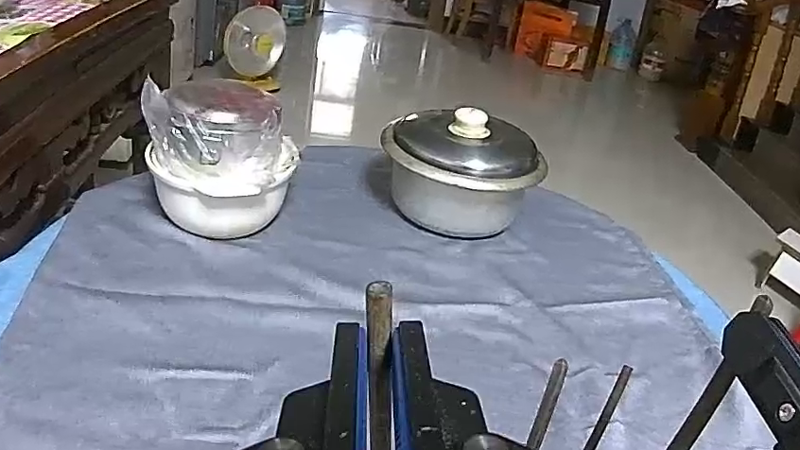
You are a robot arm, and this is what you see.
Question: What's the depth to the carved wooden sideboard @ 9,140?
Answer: About 538 mm.

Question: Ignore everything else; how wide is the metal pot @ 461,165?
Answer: About 200 mm.

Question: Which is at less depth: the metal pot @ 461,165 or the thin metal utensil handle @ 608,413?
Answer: The thin metal utensil handle.

